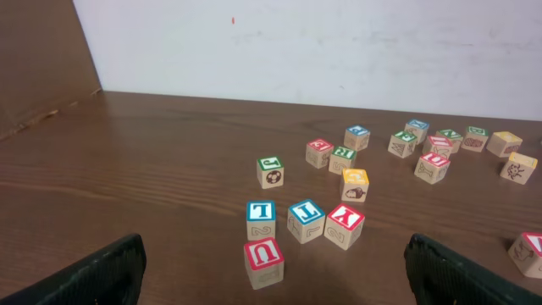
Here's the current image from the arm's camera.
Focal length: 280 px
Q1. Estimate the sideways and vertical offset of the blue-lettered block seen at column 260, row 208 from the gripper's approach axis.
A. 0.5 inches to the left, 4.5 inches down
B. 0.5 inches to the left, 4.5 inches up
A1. A

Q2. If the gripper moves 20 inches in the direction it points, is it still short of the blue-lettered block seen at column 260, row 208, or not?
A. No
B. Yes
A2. A

